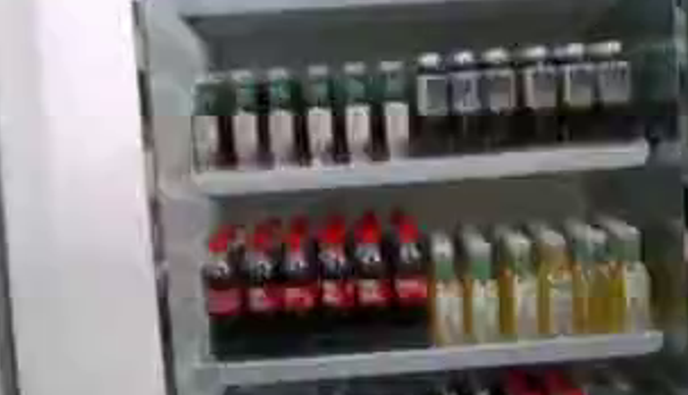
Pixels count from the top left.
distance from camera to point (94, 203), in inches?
81.2 in
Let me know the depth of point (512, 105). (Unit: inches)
56.9 in
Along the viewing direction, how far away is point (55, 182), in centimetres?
206.7 cm
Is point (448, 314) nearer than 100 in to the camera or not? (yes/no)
Yes
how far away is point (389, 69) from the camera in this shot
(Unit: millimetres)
1462 mm
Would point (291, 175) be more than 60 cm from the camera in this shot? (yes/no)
Yes
